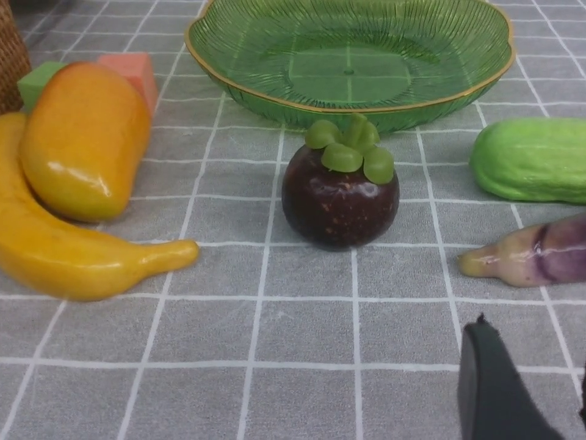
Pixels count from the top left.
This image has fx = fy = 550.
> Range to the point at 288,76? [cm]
Roughly 45.1 centimetres.
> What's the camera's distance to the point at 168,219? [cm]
Maybe 32.7 centimetres.
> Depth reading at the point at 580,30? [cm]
Looks like 50.8 centimetres.
